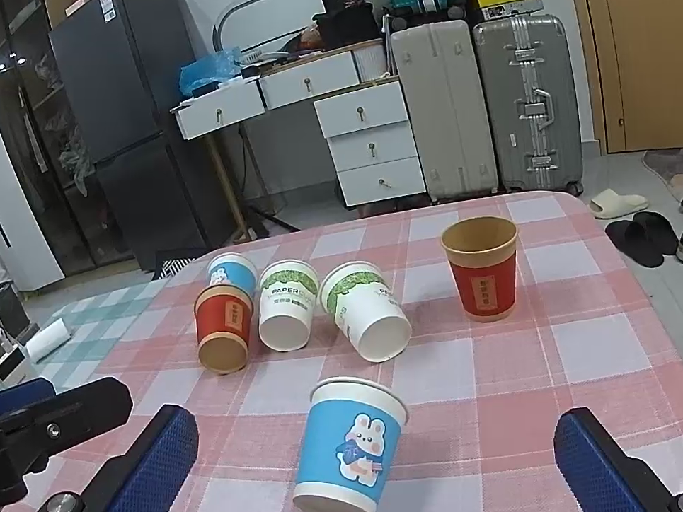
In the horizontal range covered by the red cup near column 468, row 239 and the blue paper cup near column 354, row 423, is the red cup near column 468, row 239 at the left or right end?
right
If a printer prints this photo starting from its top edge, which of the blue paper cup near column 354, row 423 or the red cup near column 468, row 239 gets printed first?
the red cup
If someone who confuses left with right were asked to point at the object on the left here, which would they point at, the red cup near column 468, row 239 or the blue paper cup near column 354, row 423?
the red cup
